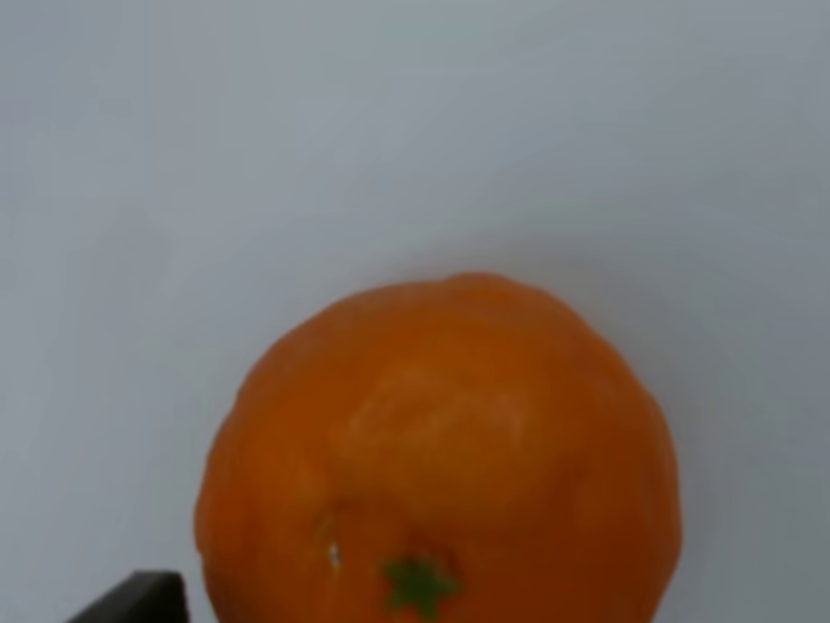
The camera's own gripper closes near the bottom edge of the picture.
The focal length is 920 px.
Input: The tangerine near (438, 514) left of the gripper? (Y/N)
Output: Y
